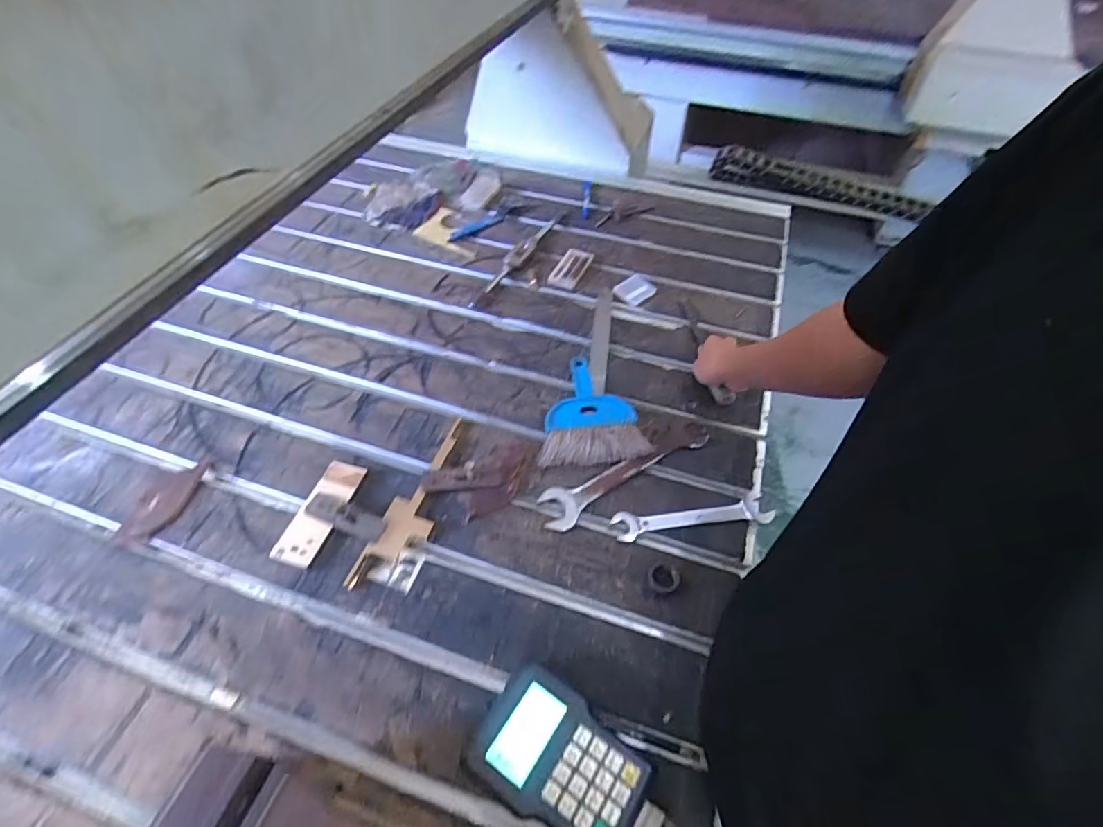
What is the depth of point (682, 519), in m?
0.63
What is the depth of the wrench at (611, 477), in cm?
67.2
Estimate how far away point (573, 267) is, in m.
0.93
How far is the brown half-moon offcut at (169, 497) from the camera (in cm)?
62.9
